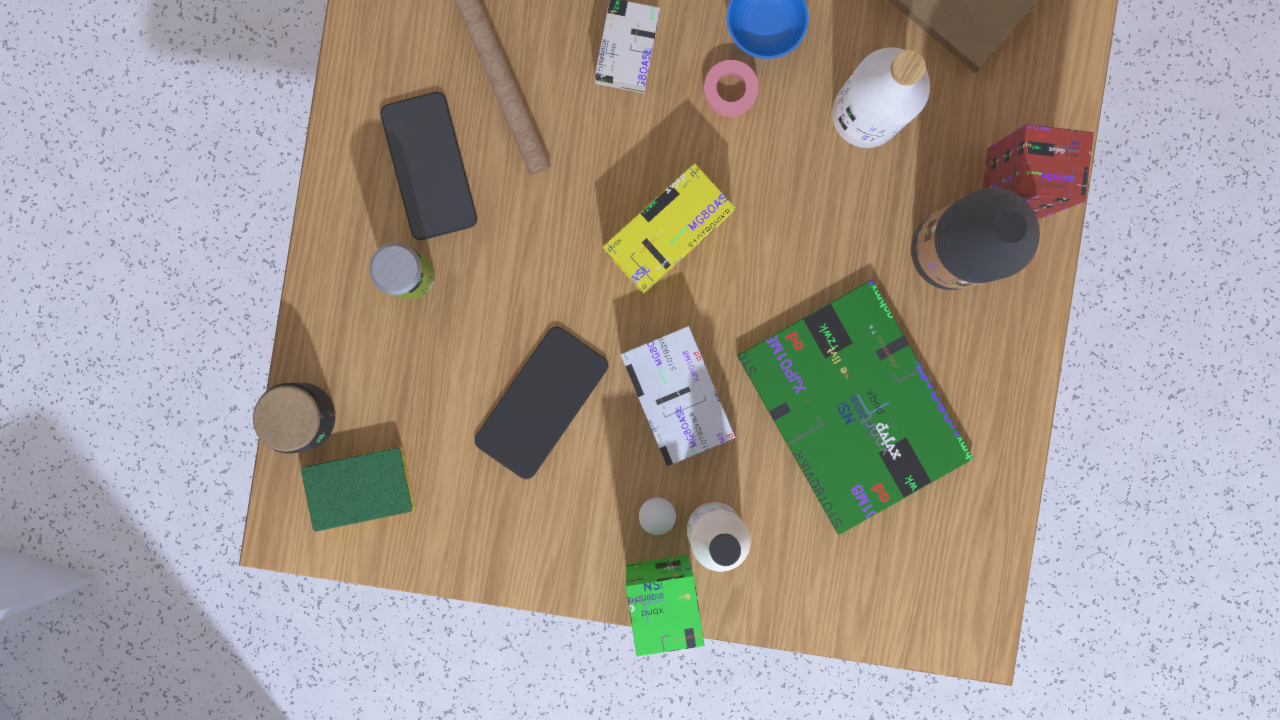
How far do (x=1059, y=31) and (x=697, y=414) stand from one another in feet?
1.89

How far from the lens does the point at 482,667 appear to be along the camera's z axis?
2.93 metres

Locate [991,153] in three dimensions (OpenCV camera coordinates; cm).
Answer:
(37.5, -22.0, 195.5)

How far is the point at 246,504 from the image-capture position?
292.7 centimetres

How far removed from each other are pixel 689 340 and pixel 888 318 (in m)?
0.22

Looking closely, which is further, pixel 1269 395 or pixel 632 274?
pixel 1269 395

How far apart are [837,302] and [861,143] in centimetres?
17.1

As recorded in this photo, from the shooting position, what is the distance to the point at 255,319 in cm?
292.9

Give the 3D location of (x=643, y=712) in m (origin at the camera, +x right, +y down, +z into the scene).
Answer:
(0.006, 0.563, 2.928)

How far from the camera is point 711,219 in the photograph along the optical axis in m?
1.91

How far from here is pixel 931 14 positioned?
1.95 meters

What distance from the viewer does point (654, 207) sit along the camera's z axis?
1911 mm

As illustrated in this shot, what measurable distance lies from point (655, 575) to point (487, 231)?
16.77 inches

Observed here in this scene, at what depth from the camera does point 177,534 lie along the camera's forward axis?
2.93 meters

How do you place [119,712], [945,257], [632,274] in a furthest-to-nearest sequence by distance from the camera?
[119,712]
[632,274]
[945,257]

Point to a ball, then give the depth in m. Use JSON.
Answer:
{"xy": [657, 516], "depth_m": 1.941}

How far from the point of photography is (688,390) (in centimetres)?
192.0

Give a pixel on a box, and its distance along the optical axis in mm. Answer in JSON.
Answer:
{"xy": [1042, 166], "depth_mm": 1788}

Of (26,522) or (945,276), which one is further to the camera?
(26,522)
